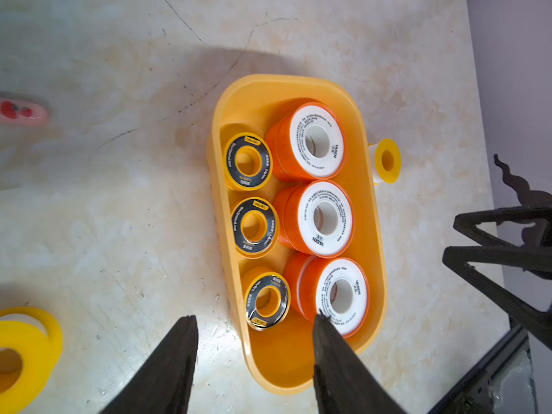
Is the yellow tape spool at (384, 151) neither left of the centre nor in the exact middle of the photo? yes
If the photo were flipped horizontally, which side would the yellow tape spool be on, right or left? left
In the camera view, which side of the orange-rimmed sealing tape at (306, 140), left or right, faces away from the gripper? right
